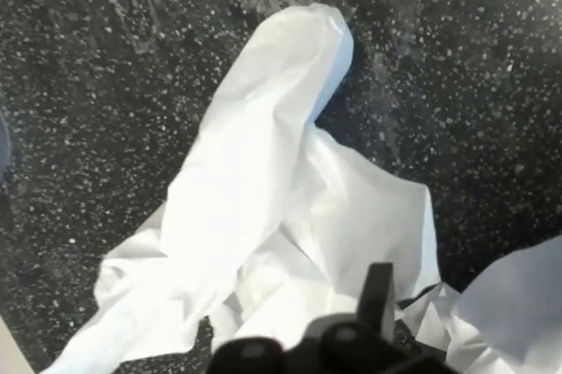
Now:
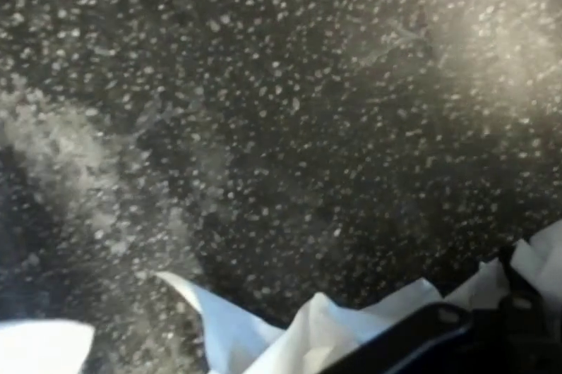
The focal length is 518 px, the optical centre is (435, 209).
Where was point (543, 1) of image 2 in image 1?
out of view
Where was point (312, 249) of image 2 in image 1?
[488, 83]
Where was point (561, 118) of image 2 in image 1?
out of view
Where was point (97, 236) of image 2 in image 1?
hidden
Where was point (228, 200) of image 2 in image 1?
[419, 44]
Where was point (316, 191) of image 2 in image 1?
[492, 32]
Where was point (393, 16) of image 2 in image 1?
out of view
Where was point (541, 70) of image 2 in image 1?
out of view
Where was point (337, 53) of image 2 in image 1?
out of view
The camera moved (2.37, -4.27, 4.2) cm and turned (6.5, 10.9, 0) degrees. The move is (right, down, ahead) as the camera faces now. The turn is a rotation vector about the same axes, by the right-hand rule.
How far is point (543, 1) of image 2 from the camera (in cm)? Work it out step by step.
In image 1: out of view, so can't triangulate
Estimated depth ~ 17.1 cm
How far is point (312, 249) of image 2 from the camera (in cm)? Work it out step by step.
In image 1: (488, 83)
Lens distortion: small
Without the rotation = (488, 83) rotated by (-6.5, -10.9, 0) degrees = (389, 144)
Shift in y = 144 - 249 = -105 px
Pixels from centre = 144 - 209 = -65 px
Depth = (focal length * move down - pixels from centre * move ahead) / shift = (518 * (-4.27) - (-65) * 4.2) / (-105) = (-2211.86 - (-273)) / (-105) = -1938.86 / (-105) = 18.5 cm
